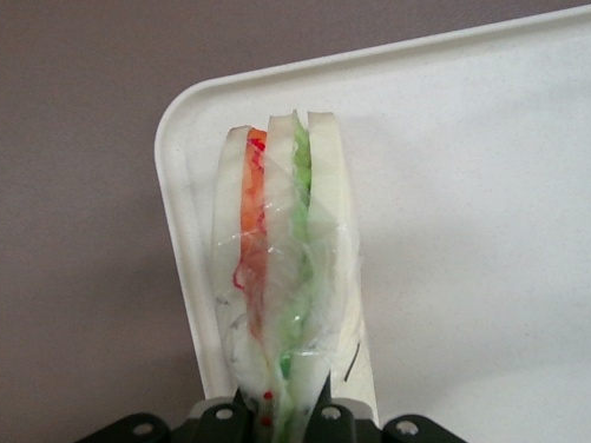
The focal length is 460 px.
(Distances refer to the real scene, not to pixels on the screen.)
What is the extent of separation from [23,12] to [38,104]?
0.147 ft

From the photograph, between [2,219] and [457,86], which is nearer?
[457,86]

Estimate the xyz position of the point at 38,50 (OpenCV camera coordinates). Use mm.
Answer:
(-129, -86, 241)

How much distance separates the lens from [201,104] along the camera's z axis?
0.226 meters

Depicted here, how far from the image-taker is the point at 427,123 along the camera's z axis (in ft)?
0.693

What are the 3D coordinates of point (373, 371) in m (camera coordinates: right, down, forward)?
(0.039, 0.076, 0.227)

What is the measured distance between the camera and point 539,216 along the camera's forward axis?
20.8 cm

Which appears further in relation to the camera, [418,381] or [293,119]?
[418,381]

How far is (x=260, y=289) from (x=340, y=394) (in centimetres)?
4.4

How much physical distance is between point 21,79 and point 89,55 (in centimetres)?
3.9

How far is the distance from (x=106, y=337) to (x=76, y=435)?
63 mm

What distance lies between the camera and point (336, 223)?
0.515 feet

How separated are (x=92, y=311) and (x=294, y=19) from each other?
0.184m

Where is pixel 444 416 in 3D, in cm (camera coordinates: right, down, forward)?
(7.5, 9.9, 22.5)

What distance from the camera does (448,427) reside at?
8.87 inches

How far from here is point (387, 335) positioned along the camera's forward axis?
224 millimetres

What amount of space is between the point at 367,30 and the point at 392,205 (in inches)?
3.25

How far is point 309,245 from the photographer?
15.1 cm

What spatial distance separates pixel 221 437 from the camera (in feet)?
0.352

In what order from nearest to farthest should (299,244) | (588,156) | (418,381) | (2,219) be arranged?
(299,244) < (588,156) < (418,381) < (2,219)

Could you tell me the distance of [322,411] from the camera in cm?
11.7

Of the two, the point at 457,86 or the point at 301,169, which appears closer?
the point at 301,169

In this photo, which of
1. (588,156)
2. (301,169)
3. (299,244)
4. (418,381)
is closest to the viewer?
(299,244)
